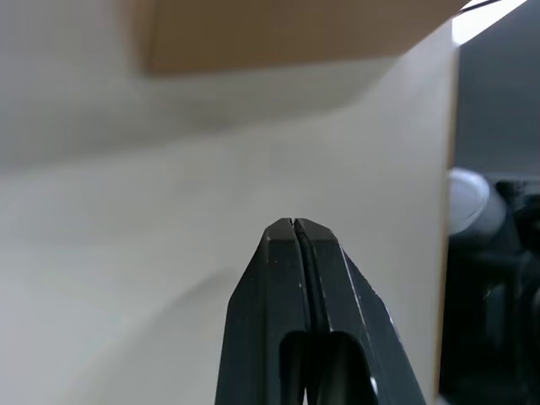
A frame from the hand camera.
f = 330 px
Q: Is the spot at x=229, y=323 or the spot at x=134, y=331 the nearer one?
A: The spot at x=229, y=323
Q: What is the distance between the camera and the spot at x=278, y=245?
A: 72 mm
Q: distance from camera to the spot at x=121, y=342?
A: 89 mm
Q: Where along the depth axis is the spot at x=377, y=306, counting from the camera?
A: 63 mm
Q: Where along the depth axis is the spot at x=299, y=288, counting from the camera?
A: 64 mm
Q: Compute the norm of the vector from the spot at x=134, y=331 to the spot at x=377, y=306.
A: 66 mm
